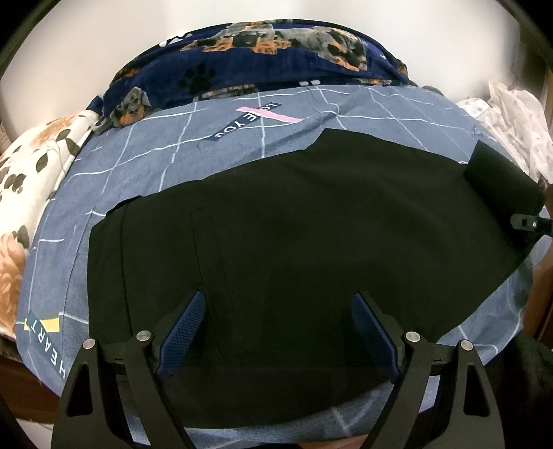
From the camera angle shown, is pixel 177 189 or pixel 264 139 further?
pixel 264 139

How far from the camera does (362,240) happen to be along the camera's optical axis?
0.497 ft

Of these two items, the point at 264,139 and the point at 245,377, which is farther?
the point at 264,139

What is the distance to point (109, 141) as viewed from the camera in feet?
0.983

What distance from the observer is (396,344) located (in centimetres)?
6.5

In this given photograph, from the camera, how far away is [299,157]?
19.9 centimetres

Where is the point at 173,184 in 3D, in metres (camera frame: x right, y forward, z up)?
(-0.115, 0.211, 0.055)

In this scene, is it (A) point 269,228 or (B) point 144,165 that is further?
(B) point 144,165

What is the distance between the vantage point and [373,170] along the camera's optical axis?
191mm

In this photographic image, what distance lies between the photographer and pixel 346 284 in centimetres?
13.4

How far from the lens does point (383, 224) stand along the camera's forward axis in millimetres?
159

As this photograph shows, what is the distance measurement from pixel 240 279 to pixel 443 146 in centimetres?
37.2

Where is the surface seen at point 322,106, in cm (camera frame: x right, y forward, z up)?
(7.4, 30.0, 21.0)

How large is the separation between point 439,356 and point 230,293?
0.119 m

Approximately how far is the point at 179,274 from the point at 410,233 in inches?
7.15

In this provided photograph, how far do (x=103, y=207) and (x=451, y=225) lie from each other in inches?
15.41

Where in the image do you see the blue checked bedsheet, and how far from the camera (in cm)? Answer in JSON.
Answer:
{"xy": [156, 155], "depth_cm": 24.8}

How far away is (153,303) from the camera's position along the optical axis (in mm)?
118
